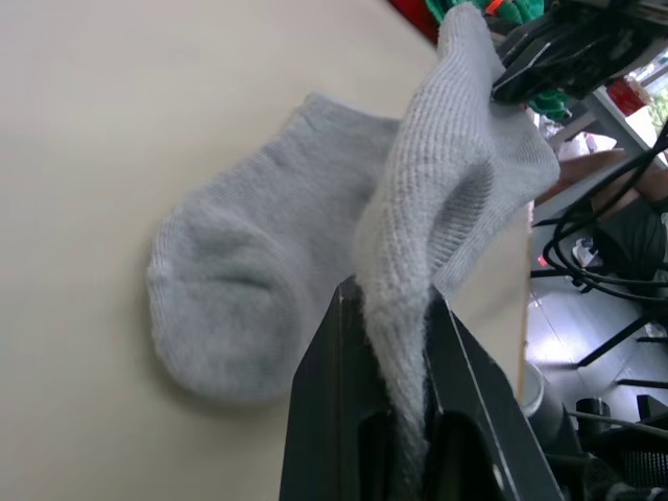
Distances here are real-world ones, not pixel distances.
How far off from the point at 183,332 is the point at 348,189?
9.9cm

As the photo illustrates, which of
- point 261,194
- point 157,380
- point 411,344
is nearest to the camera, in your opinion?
point 411,344

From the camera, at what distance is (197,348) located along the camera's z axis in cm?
11.6

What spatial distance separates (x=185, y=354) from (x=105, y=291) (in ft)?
0.092

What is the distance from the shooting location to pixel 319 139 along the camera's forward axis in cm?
19.7

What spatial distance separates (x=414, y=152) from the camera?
0.075 m

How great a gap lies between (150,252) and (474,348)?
0.099 m

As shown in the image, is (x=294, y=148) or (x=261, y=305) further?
(x=294, y=148)

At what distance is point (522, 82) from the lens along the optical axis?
0.191 metres

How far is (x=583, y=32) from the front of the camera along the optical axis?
19.0 centimetres

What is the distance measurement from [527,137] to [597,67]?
5.6cm

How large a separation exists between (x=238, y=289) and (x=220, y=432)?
0.043 metres

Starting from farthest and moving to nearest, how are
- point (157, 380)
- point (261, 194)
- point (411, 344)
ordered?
point (261, 194), point (157, 380), point (411, 344)

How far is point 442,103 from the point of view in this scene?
0.084m

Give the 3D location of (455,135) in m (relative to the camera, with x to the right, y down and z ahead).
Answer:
(0.024, -0.022, 0.079)

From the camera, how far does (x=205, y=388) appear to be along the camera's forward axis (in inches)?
4.44

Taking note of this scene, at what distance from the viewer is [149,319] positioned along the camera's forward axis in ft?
0.376

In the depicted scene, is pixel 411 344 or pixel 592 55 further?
pixel 592 55

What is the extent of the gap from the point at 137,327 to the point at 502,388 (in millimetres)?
95

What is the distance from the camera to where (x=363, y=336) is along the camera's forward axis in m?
0.066

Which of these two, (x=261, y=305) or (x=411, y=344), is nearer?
(x=411, y=344)

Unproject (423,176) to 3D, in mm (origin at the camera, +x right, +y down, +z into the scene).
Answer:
(16, -12, 71)

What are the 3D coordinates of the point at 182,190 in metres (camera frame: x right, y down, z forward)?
(-0.052, -0.020, 0.141)
